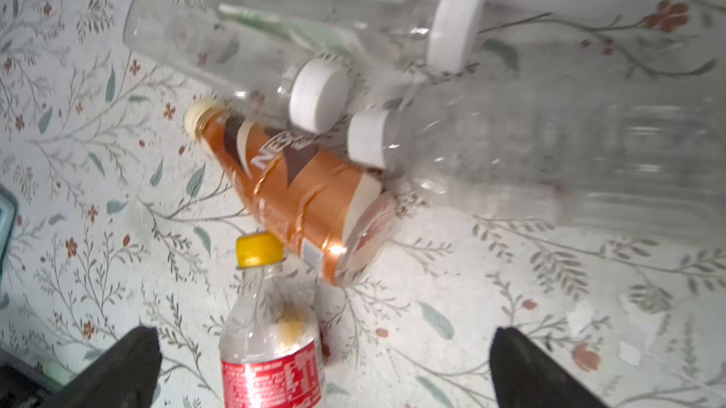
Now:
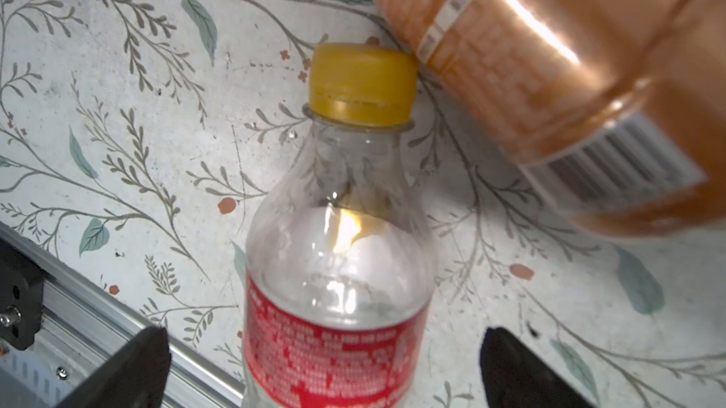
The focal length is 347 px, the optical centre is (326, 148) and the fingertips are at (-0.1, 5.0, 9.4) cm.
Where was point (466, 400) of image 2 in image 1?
out of view
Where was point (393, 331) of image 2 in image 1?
[280, 361]
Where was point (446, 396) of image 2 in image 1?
out of view
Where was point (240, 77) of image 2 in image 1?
[223, 260]
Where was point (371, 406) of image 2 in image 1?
out of view
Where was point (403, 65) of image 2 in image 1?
[267, 236]
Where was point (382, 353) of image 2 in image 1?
[277, 376]
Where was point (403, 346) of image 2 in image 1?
[290, 372]
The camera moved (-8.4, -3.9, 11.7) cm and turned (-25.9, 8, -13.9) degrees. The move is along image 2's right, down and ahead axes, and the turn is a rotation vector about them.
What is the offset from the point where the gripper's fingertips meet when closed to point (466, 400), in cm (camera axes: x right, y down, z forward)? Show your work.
Same point in image 1: out of view, so can't triangulate
Estimated depth ≈ 15.0 cm
Right of the camera ≈ 6.1 cm
Down from the camera ≈ 10.2 cm
Offset = (right, down, depth) - fingertips = (6.1, 10.2, 15.0) - (-0.1, 5.0, 9.4) = (6.2, 5.2, 5.6) cm
Between the fingers? no
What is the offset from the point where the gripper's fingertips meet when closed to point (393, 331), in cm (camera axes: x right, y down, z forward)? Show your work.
Same point in image 1: (280, 361)
Lens distortion: small
Corrected for the turn = (280, 361) rotated by (25.9, -8, 13.9) degrees = (212, 167)
Parallax in x = 212 - 393 = -181 px
Pixels from centre = 212 - 326 = -114 px
Depth = (focal length * move right - pixels from centre * move ahead) / parallax = (347 * (-8.4) - (-114) * 11.7) / (-181) = (-2914.8 - (-1333.8)) / (-181) = -1581 / (-181) = 8.7 cm
Right of the camera ≈ 1.7 cm
Down from the camera ≈ 4.3 cm
Offset = (right, down, depth) - fingertips = (1.7, 4.3, 8.7) - (-0.1, 5.0, 9.4) = (1.8, -0.7, -0.7) cm
Between the fingers? yes
